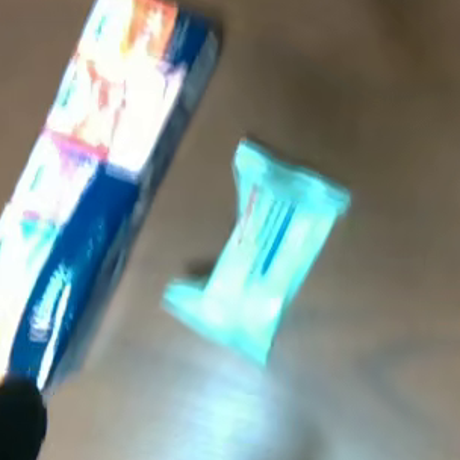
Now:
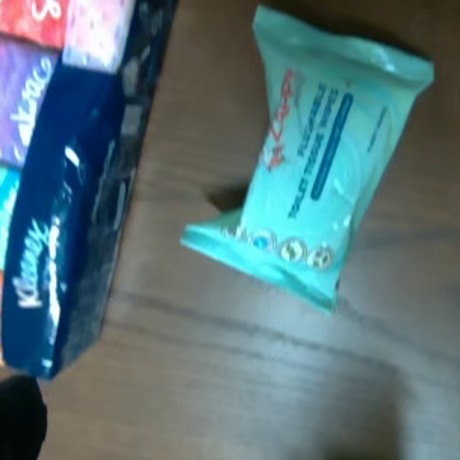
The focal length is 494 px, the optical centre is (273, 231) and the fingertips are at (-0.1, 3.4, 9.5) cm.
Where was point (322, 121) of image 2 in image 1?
[273, 223]
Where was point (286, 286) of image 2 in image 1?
[234, 341]
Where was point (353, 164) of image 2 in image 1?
[291, 254]
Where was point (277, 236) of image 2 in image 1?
[232, 300]
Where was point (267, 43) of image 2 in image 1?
[243, 166]
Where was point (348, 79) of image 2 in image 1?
[294, 196]
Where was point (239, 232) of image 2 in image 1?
[205, 293]
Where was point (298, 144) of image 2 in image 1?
[255, 236]
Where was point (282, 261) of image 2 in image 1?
[233, 320]
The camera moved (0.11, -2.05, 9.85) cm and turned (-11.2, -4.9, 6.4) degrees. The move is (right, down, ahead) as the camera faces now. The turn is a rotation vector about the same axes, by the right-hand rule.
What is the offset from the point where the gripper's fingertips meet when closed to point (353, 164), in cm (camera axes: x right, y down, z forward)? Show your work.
Match in image 1: (291, 254)
Lens distortion: small
With the camera's turn undone = (291, 254) rotated by (11.2, 4.9, -6.4) degrees = (331, 152)
Disparity in x = 331 - 353 = -22 px
Pixels from centre = 331 - 273 = 58 px
Depth = (focal length * move right - pixels from centre * move ahead) / disparity = (494 * 0.11 - 58 * 9.85) / (-22) = (54.34 - 571.3) / (-22) = -516.96 / (-22) = 23.5 cm
Right of the camera = (x - centre x) * depth / focal length = (353 - 273) * 23.5 / 494 = 3.8 cm
Down from the camera = (y - centre y) * depth / focal length = (164 - 231) * 23.5 / 494 = -3.2 cm
From the fingertips = (right, down, depth) - fingertips = (3.8, -3.2, 23.5) - (-0.1, 3.4, 9.5) = (3.9, -6.6, 14.0) cm
If I closed now, would that point be between the fingertips? no
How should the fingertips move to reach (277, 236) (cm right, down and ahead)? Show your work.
Match in image 1: (232, 300)
Lens distortion: small
With the camera's turn undone = (232, 300) rotated by (11.2, 4.9, -6.4) degrees = (277, 205)
Disparity in y = 205 - 236 = -31 px
Pixels from centre = 205 - 231 = -26 px
Depth = (focal length * move down - pixels from centre * move ahead) / disparity = (494 * (-2.05) - (-26) * 9.85) / (-31) = (-1012.7 - (-256.1)) / (-31) = -756.6 / (-31) = 24.4 cm
Right of the camera = (x - centre x) * depth / focal length = (277 - 273) * 24.4 / 494 = 0.2 cm
Down from the camera = (y - centre y) * depth / focal length = (236 - 231) * 24.4 / 494 = 0.2 cm
From the fingertips = (right, down, depth) - fingertips = (0.2, 0.2, 24.4) - (-0.1, 3.4, 9.5) = (0.3, -3.2, 14.9) cm
If I closed now, would that point be between the fingertips? no
